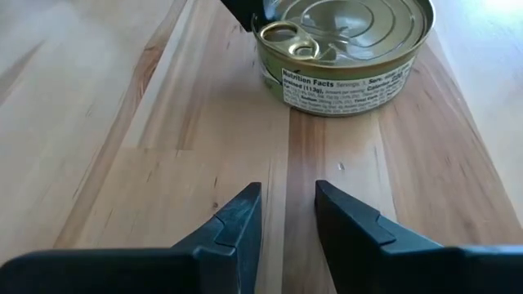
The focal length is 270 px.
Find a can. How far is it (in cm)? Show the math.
Position in the image: (343, 49)
Endpoints: (259, 57), (414, 57)
Span in pixels = 414 − 259 = 155 px
Physical span ≈ 7.3 cm
Distance from the camera = focal length × physical span / span in pixels = 270 × 7.3 / 155 = 12.7 cm
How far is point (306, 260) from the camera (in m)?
0.100
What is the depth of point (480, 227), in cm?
10.0
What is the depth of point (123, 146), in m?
0.139
